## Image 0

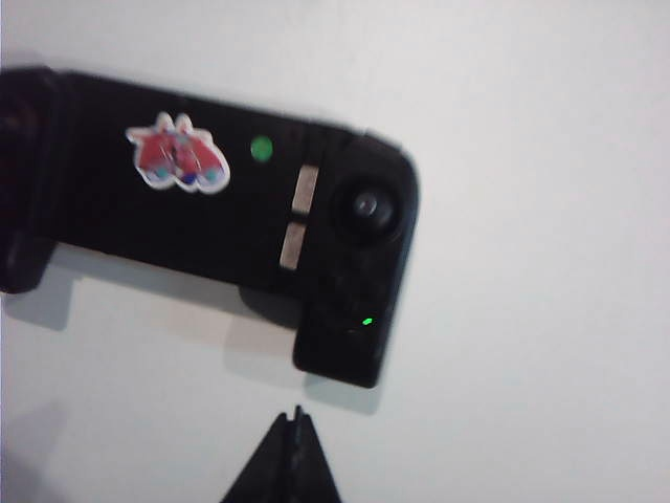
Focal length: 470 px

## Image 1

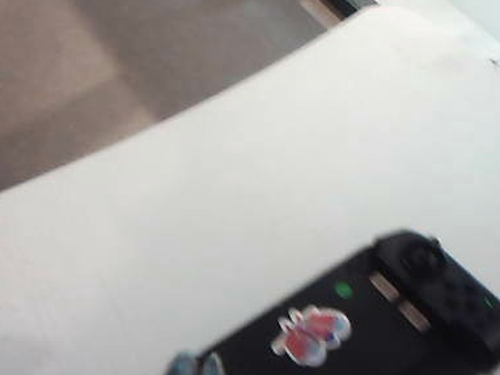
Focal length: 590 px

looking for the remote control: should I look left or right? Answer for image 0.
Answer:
left
